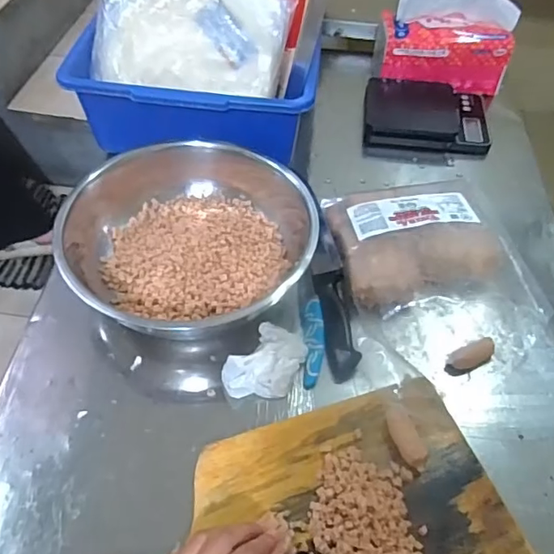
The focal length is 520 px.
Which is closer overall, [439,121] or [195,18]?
[195,18]

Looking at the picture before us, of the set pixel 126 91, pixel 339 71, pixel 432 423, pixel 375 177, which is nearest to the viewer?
pixel 432 423

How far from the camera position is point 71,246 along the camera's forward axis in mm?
529

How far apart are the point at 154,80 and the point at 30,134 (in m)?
1.115

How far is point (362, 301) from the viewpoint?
0.549m

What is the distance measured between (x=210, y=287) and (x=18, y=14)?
1.421 metres

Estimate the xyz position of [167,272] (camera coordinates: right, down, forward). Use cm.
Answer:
(-11.7, -0.5, 56.1)

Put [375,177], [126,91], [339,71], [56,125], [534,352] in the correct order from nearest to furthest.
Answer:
[534,352]
[126,91]
[375,177]
[339,71]
[56,125]

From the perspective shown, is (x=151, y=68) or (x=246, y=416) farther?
(x=151, y=68)

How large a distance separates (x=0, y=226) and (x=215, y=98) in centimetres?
114.8

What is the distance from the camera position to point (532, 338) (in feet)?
1.777

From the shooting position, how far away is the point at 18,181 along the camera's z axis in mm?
1517

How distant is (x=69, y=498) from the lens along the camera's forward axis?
17.42 inches

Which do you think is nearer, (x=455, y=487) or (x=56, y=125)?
(x=455, y=487)

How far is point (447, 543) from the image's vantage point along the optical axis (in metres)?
0.410

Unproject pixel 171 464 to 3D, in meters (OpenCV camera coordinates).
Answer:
(-0.092, 0.163, 0.456)

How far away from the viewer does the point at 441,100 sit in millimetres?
796

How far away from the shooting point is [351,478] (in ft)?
1.416

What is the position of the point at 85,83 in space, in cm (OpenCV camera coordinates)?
(-22.4, -22.6, 61.4)

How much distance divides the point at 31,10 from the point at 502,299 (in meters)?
1.666

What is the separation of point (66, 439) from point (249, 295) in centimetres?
22.1

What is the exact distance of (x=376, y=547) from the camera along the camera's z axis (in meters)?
0.400

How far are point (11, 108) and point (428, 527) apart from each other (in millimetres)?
1584
